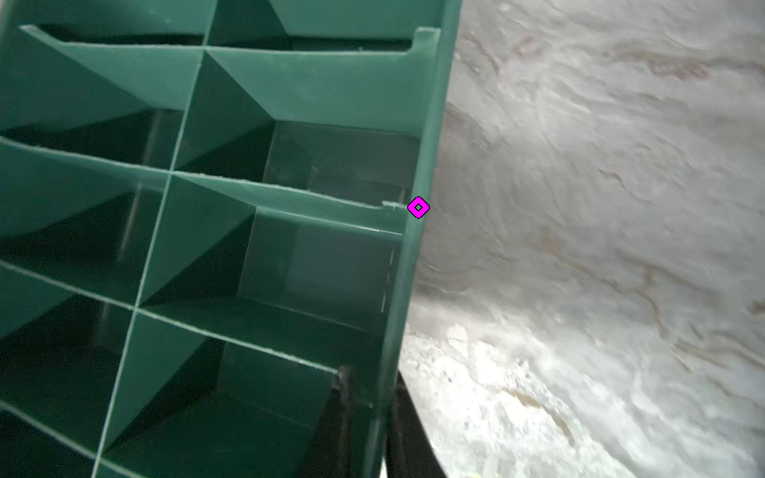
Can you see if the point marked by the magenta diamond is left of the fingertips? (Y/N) N
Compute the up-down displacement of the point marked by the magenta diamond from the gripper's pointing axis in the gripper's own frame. 2.3 inches up
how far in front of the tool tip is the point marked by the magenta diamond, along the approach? 0.6 inches
